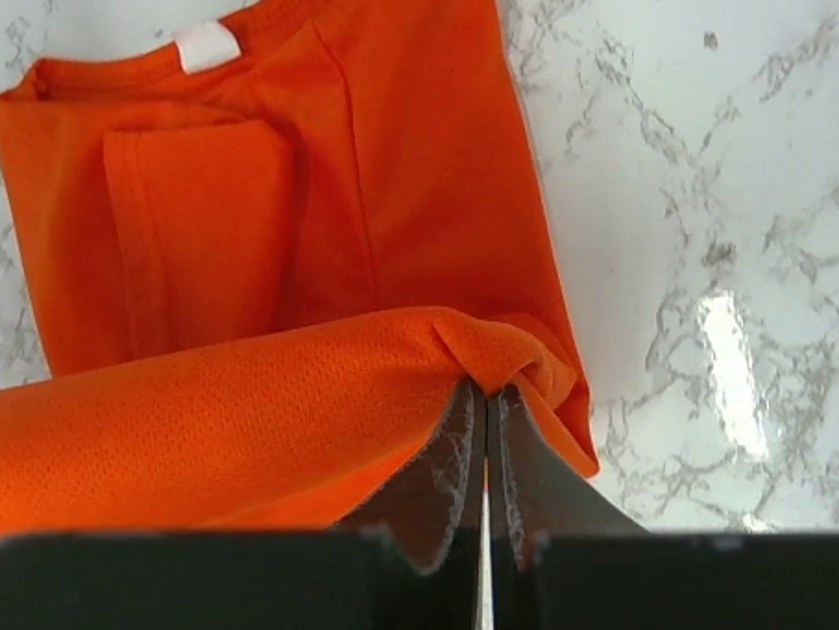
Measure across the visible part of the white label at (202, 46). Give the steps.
Actual size ~ 2.4 cm
Opposite edges: (179, 54), (234, 36)
Size in the image = sqrt((234 - 179)**2 + (54 - 36)**2) = 58 px
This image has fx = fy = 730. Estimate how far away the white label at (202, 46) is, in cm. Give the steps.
Distance from the camera = focal length * actual size / size in the image = 730 * 2.4 / 58 = 30.2 cm
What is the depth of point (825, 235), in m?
0.28
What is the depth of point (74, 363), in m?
0.31
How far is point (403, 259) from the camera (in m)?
0.29
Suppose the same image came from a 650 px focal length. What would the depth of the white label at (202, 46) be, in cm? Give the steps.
Distance from the camera = focal length * actual size / size in the image = 650 * 2.4 / 58 = 26.9 cm
